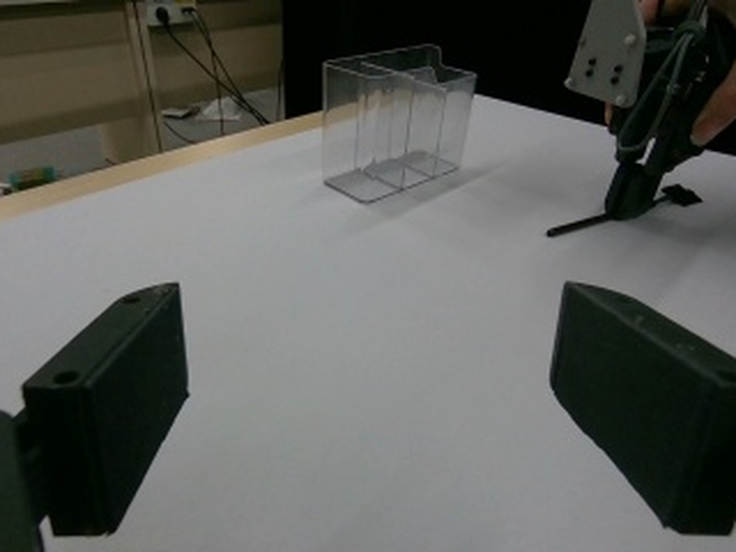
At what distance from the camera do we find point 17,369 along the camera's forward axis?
0.241m

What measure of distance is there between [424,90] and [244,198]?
16.8cm

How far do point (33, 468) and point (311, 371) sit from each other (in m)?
0.197

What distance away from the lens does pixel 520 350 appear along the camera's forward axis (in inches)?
10.99

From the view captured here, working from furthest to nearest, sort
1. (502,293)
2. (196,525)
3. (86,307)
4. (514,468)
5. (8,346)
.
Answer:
(502,293)
(86,307)
(8,346)
(514,468)
(196,525)

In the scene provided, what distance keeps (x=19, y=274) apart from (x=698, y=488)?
361mm

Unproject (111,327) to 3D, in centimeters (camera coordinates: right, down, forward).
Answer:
(-4.1, 0.8, 7.7)

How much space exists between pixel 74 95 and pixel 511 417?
1616 millimetres

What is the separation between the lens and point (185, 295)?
30.1 centimetres

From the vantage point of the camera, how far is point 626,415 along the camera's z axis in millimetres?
84

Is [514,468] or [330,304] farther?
[330,304]

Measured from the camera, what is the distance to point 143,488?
0.195 m

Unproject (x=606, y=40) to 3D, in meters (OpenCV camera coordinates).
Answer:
(0.154, -0.154, 0.335)

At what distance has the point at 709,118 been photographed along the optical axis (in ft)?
1.095

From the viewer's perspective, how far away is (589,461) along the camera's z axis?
0.734 ft

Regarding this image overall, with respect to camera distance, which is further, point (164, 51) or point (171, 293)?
point (164, 51)

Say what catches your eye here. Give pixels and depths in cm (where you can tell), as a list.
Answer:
- table (378, 336): 28.1 cm
- clear box (403, 123)

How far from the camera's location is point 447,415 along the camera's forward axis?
0.784 ft
